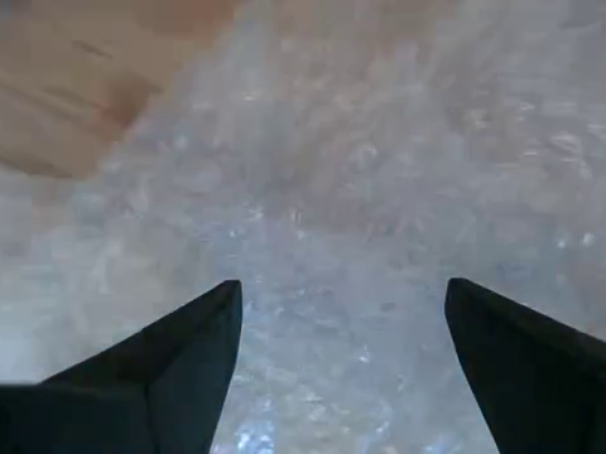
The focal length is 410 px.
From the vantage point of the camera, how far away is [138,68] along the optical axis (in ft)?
0.566

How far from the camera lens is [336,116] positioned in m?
0.143

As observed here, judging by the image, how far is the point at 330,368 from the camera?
142mm

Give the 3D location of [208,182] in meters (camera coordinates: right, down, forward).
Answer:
(-0.036, -0.017, 0.160)

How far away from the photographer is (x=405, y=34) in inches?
5.43

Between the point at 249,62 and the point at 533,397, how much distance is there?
5.48 inches

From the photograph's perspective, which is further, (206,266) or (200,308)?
(206,266)

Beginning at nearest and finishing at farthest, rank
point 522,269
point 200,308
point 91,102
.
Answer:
1. point 200,308
2. point 522,269
3. point 91,102

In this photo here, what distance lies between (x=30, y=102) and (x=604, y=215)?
0.236 metres

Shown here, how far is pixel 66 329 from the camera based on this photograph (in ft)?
0.601

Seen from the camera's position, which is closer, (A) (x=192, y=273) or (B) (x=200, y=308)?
(B) (x=200, y=308)

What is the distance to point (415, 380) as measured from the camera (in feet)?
0.434

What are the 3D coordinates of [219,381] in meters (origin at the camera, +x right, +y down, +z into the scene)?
(-0.017, 0.032, 0.084)

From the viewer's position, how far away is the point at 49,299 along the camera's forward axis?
0.615ft

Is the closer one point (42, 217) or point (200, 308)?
point (200, 308)

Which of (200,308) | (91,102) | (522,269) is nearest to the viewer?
(200,308)

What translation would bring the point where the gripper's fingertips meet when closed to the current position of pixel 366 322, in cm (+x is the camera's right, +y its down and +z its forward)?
(0.8, 1.3, 2.9)

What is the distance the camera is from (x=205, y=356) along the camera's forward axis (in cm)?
7.5

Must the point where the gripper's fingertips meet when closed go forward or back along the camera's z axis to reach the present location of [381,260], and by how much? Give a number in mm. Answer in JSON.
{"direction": "forward", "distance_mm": 28}

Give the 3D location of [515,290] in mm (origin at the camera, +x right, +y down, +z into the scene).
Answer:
(68, 20, 127)

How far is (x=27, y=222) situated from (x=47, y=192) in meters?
0.019

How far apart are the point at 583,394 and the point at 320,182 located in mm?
101

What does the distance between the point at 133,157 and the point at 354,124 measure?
0.094 metres

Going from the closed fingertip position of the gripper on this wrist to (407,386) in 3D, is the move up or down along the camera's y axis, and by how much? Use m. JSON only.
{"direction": "down", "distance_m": 0.033}

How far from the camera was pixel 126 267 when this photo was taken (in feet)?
0.562

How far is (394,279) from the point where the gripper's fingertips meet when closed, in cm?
3.2

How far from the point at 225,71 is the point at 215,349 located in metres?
0.116
